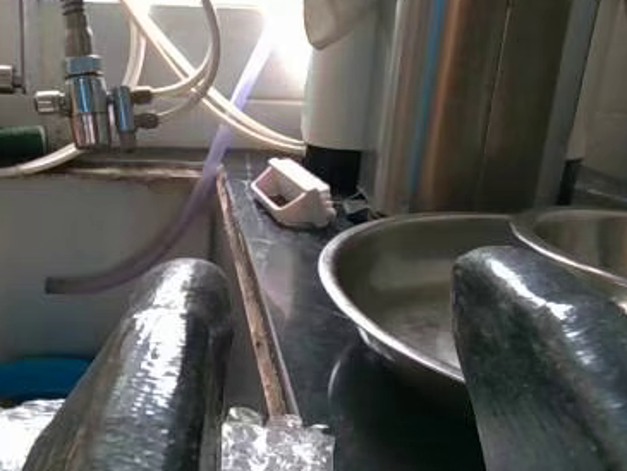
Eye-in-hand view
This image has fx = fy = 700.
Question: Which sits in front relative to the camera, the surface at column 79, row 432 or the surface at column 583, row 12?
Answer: Looks like the surface at column 79, row 432.

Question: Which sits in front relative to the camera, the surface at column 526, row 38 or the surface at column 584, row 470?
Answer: Looks like the surface at column 584, row 470.

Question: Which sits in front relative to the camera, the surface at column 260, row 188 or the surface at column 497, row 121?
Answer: Looks like the surface at column 497, row 121.

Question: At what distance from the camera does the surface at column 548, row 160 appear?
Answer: Around 40.7 cm.

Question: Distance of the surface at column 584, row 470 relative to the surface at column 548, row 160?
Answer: Approximately 36.4 cm.

